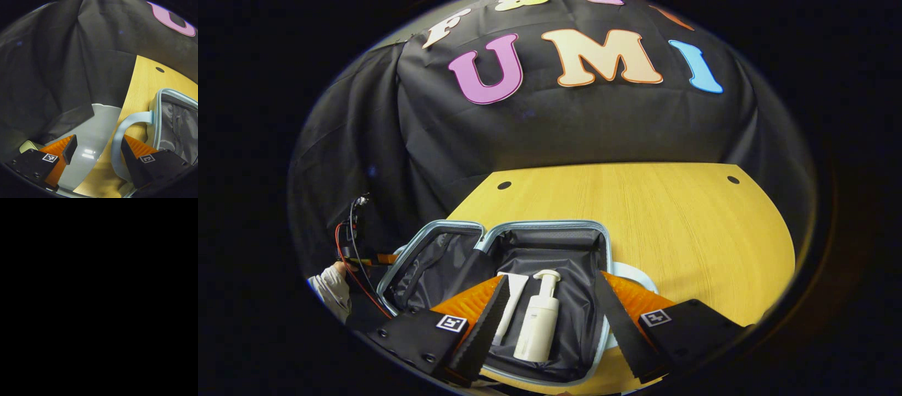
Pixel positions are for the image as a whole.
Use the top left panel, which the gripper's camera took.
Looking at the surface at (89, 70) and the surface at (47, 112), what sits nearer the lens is the surface at (47, 112).
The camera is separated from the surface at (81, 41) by 0.430 m.
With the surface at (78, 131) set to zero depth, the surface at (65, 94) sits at -0.197 m.
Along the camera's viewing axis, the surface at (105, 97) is 0.905 m out.
